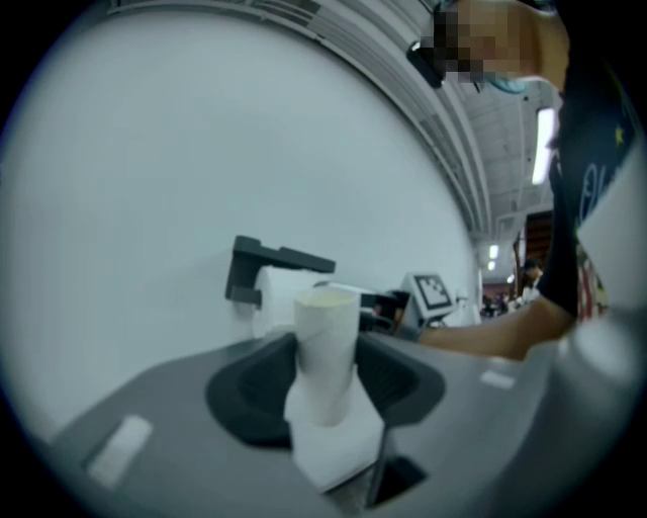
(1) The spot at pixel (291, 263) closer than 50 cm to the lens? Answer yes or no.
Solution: Yes.
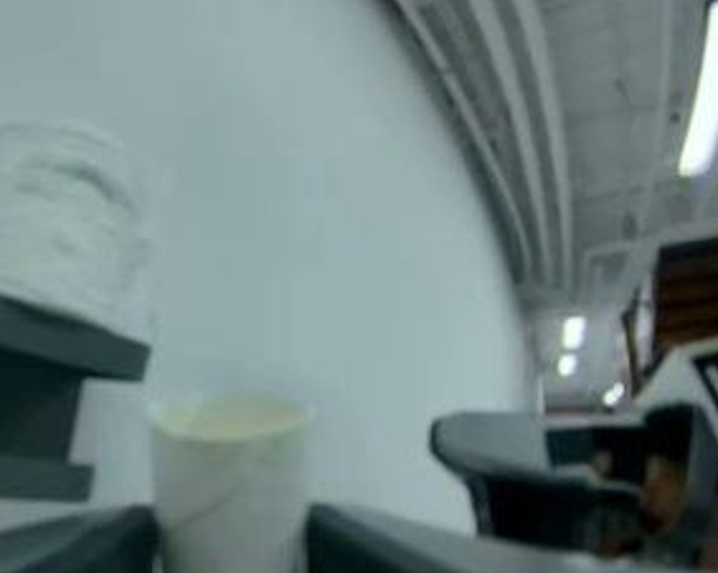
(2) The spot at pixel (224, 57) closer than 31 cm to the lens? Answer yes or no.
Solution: No.
